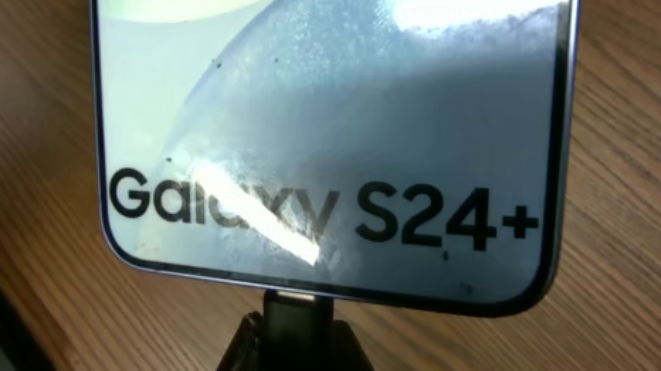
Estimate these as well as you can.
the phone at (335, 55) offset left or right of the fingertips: right 0.004 m
